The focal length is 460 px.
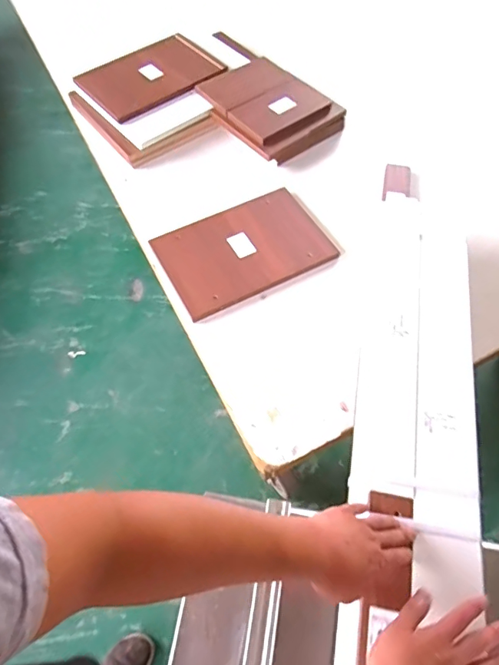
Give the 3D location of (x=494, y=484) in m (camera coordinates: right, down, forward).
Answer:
(0.749, 0.464, 1.417)

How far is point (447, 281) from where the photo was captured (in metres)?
0.82

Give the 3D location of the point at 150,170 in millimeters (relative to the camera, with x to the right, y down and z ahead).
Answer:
(-243, -399, 1141)

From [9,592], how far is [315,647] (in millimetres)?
487

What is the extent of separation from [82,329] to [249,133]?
0.93m

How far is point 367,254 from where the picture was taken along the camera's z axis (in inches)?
37.84

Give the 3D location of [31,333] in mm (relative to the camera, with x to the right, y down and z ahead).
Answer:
(-791, 4, 1675)

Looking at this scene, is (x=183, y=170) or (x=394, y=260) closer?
(x=394, y=260)

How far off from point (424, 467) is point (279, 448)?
0.778 ft

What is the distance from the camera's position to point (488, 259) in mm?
989

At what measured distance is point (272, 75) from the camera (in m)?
1.23

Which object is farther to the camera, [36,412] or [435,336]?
[36,412]

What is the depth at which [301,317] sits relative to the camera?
0.93 metres

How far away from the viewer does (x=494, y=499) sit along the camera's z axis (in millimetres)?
1393

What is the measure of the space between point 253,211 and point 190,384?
2.299 feet

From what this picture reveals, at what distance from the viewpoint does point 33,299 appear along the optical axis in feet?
5.68

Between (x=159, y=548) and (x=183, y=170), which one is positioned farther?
(x=183, y=170)

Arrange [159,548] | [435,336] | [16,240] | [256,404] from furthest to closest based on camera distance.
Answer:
[16,240] > [256,404] > [435,336] > [159,548]

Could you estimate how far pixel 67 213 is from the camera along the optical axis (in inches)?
77.41

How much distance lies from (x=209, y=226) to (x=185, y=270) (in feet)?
0.45

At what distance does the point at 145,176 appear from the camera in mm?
1138

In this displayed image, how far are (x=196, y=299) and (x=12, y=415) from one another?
1018mm

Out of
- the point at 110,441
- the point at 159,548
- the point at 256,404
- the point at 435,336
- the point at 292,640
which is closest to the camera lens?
the point at 159,548
